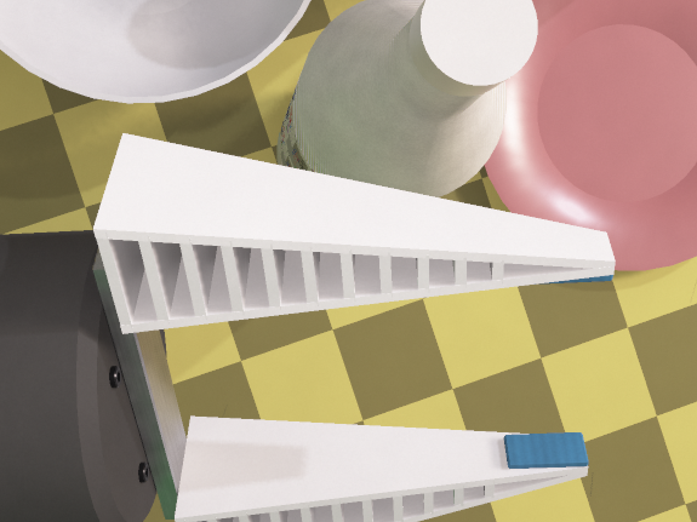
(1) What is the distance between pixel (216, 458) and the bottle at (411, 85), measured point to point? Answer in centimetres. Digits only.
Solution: 11.7
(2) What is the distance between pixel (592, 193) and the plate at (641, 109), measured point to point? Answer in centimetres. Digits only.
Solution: 5.4
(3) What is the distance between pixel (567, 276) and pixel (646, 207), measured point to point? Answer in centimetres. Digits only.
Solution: 36.8
